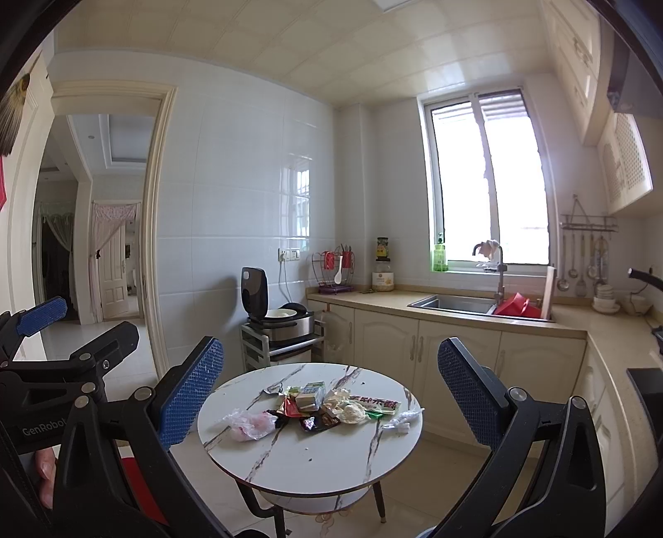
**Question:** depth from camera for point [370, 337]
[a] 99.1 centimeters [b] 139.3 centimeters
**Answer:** [b]

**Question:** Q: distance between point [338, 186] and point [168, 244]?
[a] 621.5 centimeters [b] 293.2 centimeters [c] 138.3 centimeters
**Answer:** [c]

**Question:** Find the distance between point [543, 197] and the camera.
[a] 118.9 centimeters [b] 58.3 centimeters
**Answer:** [a]

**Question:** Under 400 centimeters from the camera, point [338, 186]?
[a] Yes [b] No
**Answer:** [a]

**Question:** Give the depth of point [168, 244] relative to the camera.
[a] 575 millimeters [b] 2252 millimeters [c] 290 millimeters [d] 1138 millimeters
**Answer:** [d]

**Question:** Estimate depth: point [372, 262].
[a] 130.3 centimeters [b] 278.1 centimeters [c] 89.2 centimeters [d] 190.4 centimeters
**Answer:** [d]

